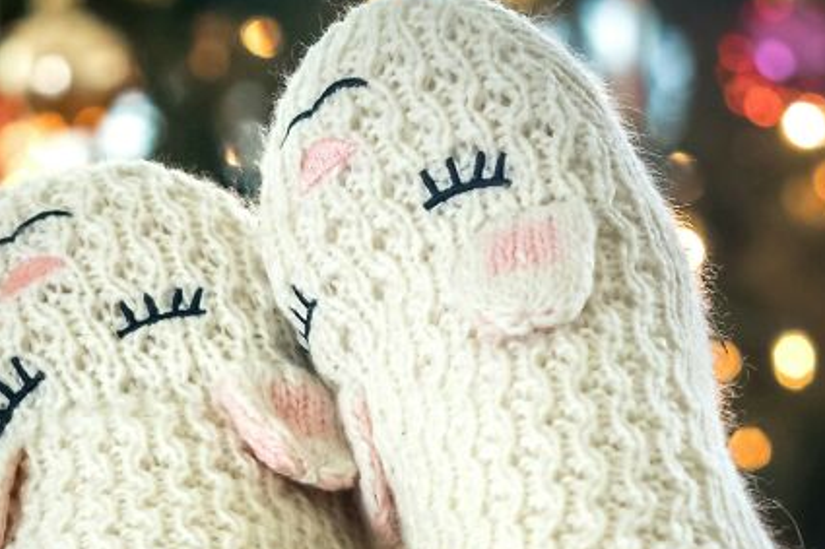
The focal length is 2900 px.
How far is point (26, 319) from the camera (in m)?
0.744
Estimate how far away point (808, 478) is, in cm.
136.8
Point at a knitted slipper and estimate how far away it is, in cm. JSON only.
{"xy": [154, 538], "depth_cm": 68.4}
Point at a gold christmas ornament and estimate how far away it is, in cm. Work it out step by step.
Pixel: (61, 51)
Edge pixels: (8, 30), (134, 76)
Size in the image = sqrt((134 - 8)^2 + (76 - 30)^2) = 134 px
Physical size: about 5.9 cm
Depth = focal length * physical size / size in the image = 2900 * 5.9 / 134 = 127.7 cm
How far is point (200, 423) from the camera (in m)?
0.723
